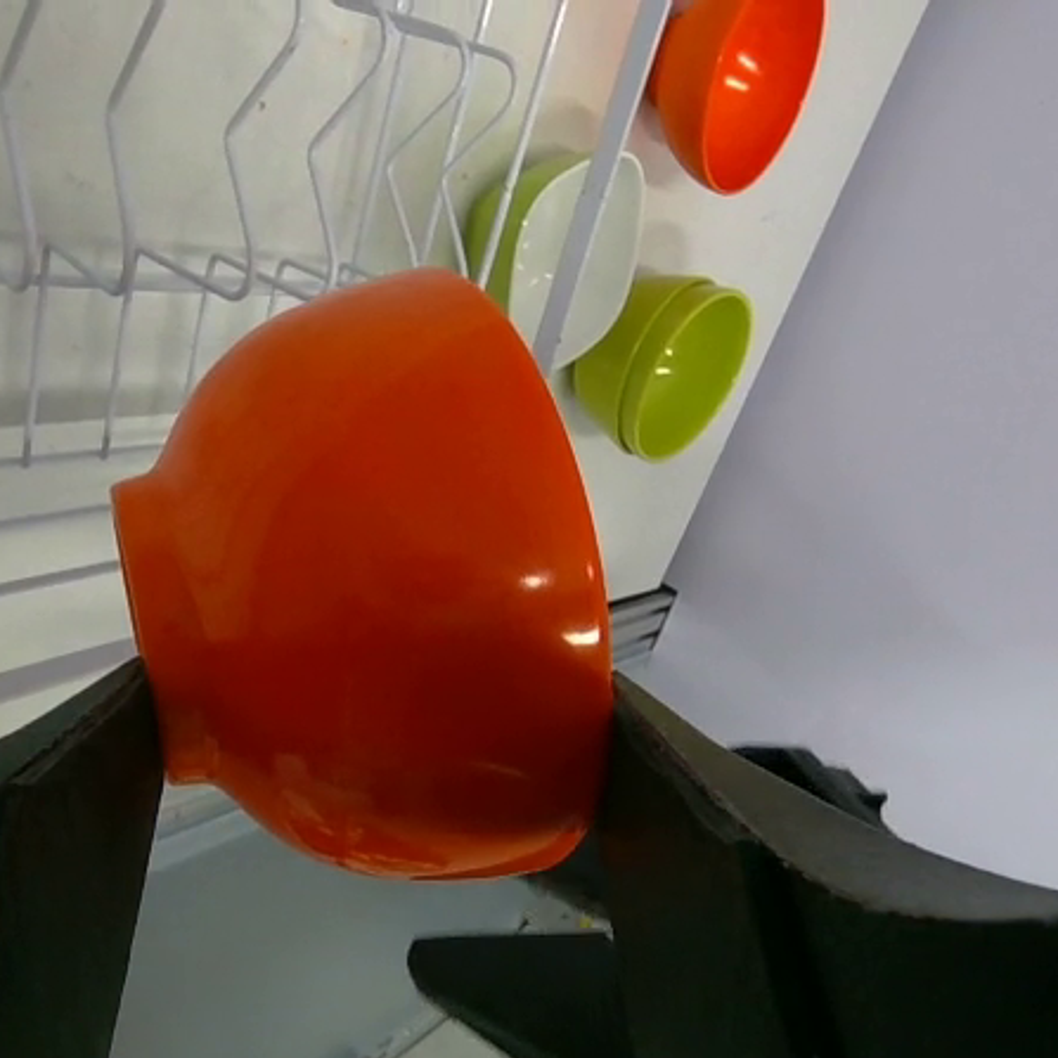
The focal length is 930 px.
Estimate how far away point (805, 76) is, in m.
0.503
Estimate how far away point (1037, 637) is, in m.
0.738
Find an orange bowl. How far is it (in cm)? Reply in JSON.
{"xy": [363, 569], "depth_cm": 12.3}
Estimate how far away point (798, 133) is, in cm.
65.1
